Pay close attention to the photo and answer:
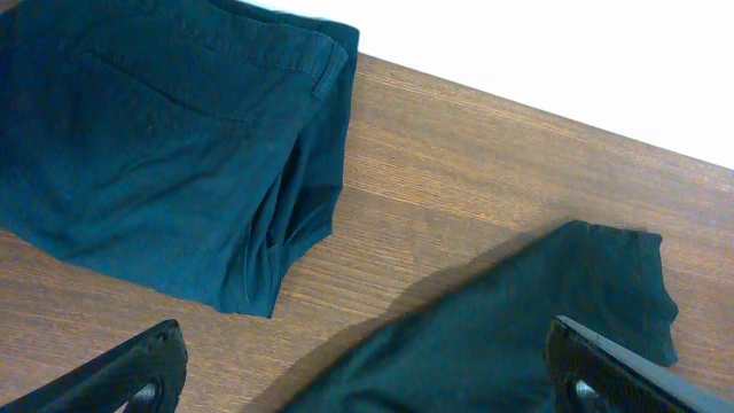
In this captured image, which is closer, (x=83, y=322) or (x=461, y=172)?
(x=83, y=322)

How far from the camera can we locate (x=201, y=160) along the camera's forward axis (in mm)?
266

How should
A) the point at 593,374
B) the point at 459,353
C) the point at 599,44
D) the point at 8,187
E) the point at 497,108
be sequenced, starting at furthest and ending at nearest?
the point at 497,108 > the point at 599,44 > the point at 459,353 > the point at 8,187 > the point at 593,374

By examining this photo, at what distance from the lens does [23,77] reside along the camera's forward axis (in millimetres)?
250

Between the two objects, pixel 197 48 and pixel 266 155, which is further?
pixel 197 48

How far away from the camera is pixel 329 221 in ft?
0.892

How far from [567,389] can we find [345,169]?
10.62 inches

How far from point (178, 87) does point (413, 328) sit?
0.869 feet

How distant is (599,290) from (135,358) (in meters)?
0.385

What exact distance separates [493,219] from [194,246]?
25.7 cm

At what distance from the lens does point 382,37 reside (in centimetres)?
36.1

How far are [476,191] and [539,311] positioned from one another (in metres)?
0.122

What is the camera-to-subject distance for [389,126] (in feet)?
1.182

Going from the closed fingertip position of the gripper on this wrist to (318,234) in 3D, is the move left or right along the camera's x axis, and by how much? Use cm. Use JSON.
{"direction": "left", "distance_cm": 3.6}

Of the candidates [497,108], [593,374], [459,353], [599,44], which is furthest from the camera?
[497,108]

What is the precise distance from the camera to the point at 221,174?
26.1 cm

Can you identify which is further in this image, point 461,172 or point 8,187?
point 461,172

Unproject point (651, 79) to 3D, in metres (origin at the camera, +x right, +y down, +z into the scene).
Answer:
(0.270, -0.122, 0.351)

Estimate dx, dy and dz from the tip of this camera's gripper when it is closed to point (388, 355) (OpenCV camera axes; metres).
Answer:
(0.016, 0.081, 0.193)

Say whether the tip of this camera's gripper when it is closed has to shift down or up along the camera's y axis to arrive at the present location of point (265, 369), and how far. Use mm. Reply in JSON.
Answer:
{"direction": "down", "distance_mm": 84}

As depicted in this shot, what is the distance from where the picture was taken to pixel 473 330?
310mm

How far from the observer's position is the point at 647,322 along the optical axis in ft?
1.141

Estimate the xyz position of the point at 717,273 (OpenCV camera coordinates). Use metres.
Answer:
(0.367, 0.069, 0.388)

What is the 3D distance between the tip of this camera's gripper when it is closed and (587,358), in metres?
0.050

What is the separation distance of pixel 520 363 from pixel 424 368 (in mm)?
85

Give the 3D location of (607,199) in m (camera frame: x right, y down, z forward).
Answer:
(0.251, -0.009, 0.389)

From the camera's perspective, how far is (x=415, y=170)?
13.82 inches
